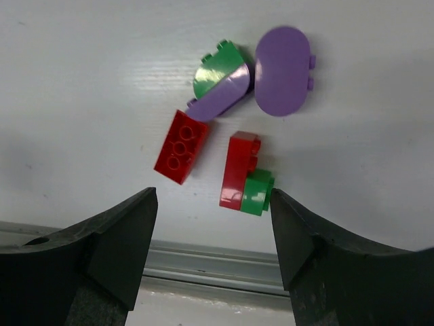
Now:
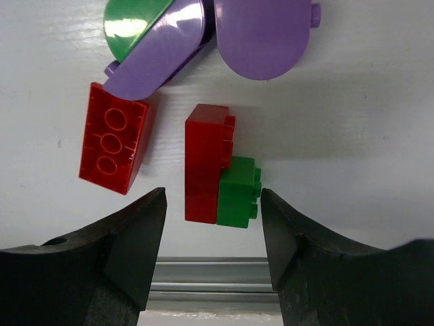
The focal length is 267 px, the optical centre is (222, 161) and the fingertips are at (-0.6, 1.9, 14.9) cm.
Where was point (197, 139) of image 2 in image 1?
[236, 149]
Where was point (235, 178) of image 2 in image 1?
[256, 178]
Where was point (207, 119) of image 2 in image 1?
[243, 137]
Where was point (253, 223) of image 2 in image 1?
[265, 215]
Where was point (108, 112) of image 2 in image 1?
[182, 128]
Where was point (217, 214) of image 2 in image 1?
[241, 203]
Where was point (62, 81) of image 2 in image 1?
[155, 108]
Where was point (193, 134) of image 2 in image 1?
[232, 146]
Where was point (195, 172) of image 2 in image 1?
[231, 170]
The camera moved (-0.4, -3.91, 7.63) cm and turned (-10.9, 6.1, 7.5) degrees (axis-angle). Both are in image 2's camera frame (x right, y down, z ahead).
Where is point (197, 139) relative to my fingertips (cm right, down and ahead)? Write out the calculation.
Match in image 1: (236, 149)
Lens distortion: small
With the camera's turn undone = (236, 149) rotated by (10.9, -6.1, -7.5) degrees = (202, 97)
Shift in y = 97 - 139 = -42 px
Pixels from centre = 97 - 161 = -64 px
Depth = (focal length * move down - pixels from centre * move ahead) / shift = (267 * (-3.91) - (-64) * 7.63) / (-42) = (-1043.97 - (-488.32)) / (-42) = -555.65 / (-42) = 13.2 cm
Right of the camera = (x - centre x) * depth / focal length = (197 - 222) * 13.2 / 267 = -1.2 cm
Down from the camera = (y - centre y) * depth / focal length = (139 - 161) * 13.2 / 267 = -1.1 cm
Offset = (right, down, depth) - fingertips = (-1.2, -1.1, 13.2) - (-0.6, 1.9, 14.9) = (-0.6, -3.0, -1.7) cm
Between the fingers? no
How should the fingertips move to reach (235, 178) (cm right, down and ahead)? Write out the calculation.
Match in image 1: (256, 178)
Lens distortion: small
With the camera's turn undone = (256, 178) rotated by (10.9, -6.1, -7.5) degrees = (226, 124)
Shift in y = 124 - 178 = -54 px
Pixels from centre = 124 - 161 = -37 px
Depth = (focal length * move down - pixels from centre * move ahead) / shift = (267 * (-3.91) - (-37) * 7.63) / (-54) = (-1043.97 - (-282.31)) / (-54) = -761.66 / (-54) = 14.1 cm
Right of the camera = (x - centre x) * depth / focal length = (235 - 222) * 14.1 / 267 = 0.7 cm
Down from the camera = (y - centre y) * depth / focal length = (178 - 161) * 14.1 / 267 = 0.9 cm
Offset = (right, down, depth) - fingertips = (0.7, 0.9, 14.1) - (-0.6, 1.9, 14.9) = (1.3, -1.0, -0.8) cm
Between the fingers? maybe
